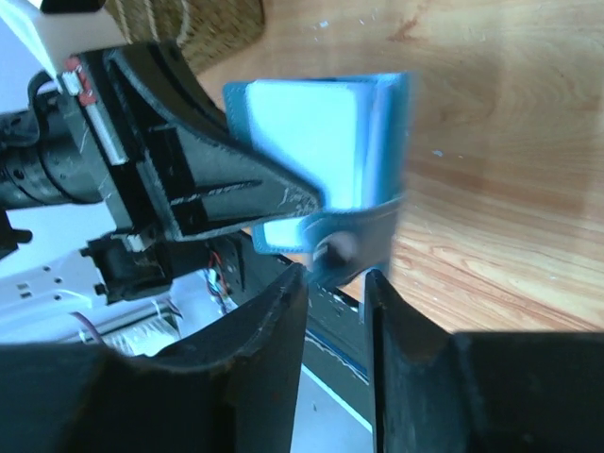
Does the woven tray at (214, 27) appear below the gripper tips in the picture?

no

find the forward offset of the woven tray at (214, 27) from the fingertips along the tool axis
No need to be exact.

230 mm

